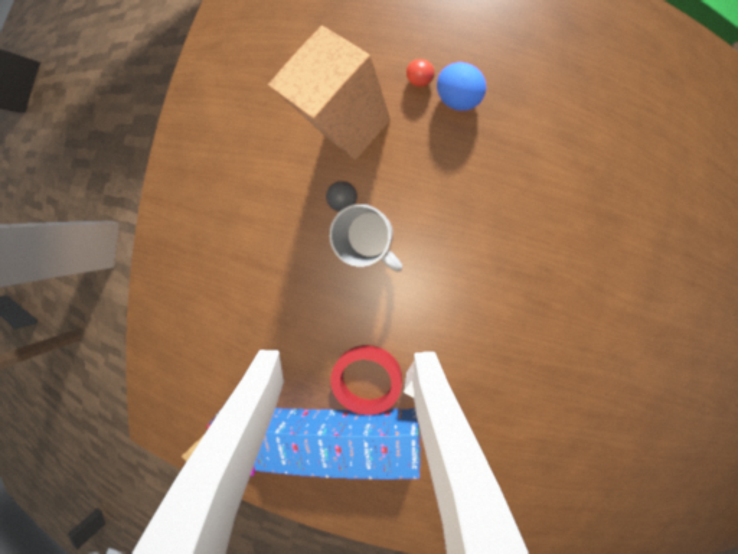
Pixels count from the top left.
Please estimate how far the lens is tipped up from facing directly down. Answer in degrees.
~11°.
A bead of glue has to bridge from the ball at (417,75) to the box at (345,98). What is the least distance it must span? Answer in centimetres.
~5.8 centimeters.
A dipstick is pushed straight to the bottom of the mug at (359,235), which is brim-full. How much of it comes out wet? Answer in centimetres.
~8.3 centimeters.
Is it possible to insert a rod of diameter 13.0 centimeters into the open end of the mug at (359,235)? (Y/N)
N.
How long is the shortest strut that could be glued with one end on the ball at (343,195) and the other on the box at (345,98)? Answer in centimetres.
~3.4 centimeters.
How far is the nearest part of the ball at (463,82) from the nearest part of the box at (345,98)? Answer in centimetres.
~7.2 centimeters.
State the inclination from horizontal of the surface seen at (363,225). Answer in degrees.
~1°.
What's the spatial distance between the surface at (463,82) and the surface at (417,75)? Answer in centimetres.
~6.9 centimeters.
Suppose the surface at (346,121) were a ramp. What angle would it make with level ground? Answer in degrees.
~90°.
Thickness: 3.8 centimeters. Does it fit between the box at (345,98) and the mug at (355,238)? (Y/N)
Y.
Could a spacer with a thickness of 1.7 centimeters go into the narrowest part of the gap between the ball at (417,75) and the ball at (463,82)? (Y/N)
N.
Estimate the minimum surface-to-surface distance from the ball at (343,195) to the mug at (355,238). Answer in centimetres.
~0.8 centimeters.
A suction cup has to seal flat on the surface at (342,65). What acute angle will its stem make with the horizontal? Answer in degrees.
~90°.
